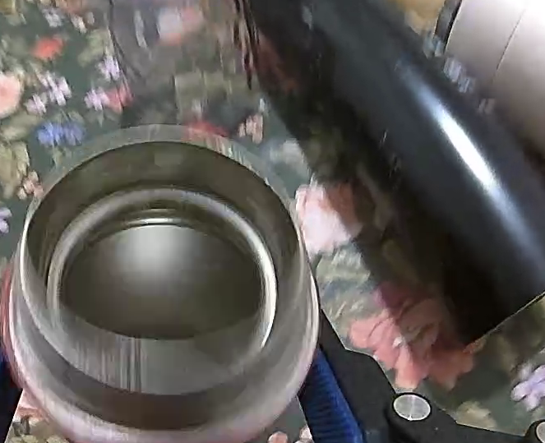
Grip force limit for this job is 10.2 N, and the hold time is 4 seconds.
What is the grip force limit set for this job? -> The grip force limit is 10.2 N.
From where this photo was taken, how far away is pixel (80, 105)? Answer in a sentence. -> Pixel (80, 105) sits about 26.2cm away.
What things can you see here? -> I can see a shiny metallic round container, a glossy black cylinder, part of a pale rounded object, parts of a black and blue gripper, and a floral-patterned surface.
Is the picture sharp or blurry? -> Somewhat blurry, with visible ghosting.
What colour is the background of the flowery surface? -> The background of the flowery surface is dark green.
